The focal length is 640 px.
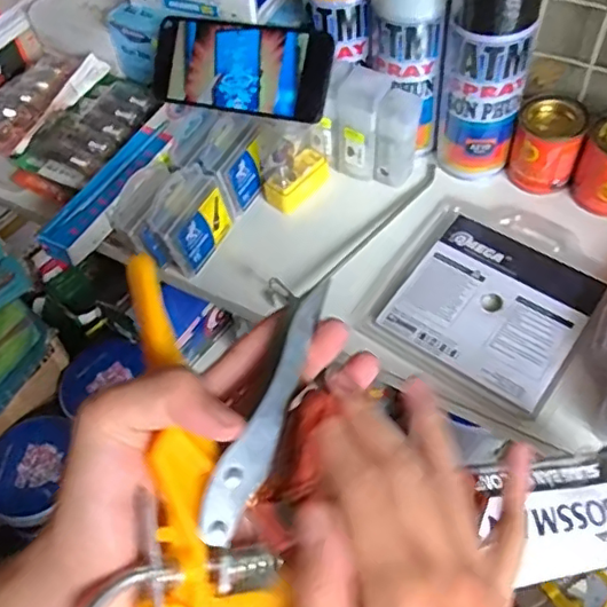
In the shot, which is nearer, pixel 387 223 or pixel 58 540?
pixel 58 540

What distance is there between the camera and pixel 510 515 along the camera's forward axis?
0.292 metres

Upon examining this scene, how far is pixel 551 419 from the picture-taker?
45.8cm

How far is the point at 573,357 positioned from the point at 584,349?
0.010m

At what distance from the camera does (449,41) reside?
501mm

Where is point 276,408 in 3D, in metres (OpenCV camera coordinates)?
(-0.012, 0.045, 0.275)

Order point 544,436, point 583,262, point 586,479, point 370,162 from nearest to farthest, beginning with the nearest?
1. point 586,479
2. point 544,436
3. point 583,262
4. point 370,162

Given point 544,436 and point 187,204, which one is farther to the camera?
point 187,204

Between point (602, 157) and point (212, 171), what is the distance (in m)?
0.322

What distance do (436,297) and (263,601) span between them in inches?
12.37

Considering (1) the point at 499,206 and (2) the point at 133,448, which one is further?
(1) the point at 499,206

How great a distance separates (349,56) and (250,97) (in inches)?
3.74

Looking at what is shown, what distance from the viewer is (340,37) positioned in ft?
1.755

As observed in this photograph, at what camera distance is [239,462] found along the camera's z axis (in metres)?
0.261

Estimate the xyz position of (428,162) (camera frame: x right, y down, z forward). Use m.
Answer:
(0.119, -0.135, 0.606)

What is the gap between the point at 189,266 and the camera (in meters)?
0.544

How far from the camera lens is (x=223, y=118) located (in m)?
0.573

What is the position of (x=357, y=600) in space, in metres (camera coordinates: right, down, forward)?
(0.020, 0.111, 0.245)

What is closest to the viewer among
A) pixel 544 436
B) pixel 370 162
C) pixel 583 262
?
pixel 544 436

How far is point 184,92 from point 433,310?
0.950ft

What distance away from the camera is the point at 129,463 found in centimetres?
24.4

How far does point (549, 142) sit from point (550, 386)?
0.203 metres

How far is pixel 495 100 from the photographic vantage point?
510 mm
